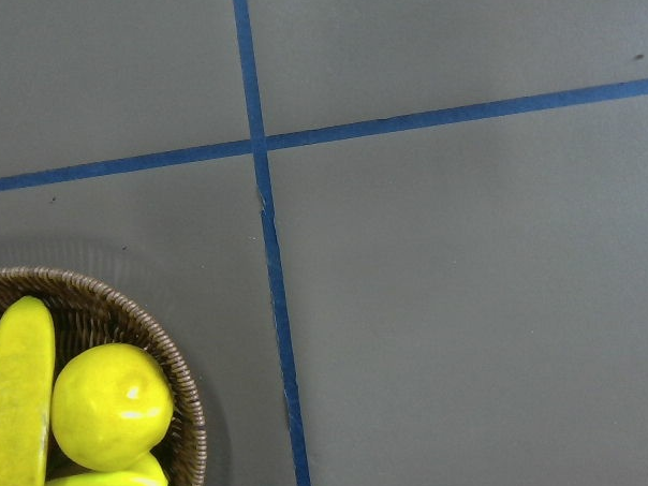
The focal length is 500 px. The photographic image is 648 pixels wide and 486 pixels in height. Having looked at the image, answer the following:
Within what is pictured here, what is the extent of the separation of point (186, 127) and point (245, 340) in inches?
6.26

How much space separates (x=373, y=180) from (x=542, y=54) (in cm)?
13.8

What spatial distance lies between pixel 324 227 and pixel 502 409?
0.580 ft

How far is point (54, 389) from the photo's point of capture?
11.99 inches

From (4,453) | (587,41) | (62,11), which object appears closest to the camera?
(4,453)

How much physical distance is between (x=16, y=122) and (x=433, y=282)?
1.070 feet

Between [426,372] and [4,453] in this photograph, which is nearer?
[4,453]

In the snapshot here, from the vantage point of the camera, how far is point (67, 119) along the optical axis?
36.4 cm

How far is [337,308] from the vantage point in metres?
0.352

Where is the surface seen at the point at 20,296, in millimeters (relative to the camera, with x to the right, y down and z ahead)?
(-213, 38, 350)

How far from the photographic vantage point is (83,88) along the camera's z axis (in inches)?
14.22

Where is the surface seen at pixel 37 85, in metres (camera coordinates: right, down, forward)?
(-0.211, -0.116, 0.365)

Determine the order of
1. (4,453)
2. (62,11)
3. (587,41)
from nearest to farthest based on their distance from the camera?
(4,453) < (587,41) < (62,11)

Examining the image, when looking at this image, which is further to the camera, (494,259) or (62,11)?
(62,11)

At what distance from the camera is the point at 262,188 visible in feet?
1.154

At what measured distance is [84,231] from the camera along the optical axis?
36.7cm

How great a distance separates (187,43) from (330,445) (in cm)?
30.5

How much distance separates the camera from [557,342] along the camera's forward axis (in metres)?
0.337

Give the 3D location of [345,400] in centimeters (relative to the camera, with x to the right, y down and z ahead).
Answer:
(1.6, 11.3, 35.5)

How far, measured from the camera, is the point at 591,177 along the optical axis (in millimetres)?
328

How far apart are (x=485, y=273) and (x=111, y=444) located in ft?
0.850

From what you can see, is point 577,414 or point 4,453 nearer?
point 4,453

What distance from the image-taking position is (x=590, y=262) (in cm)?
33.1
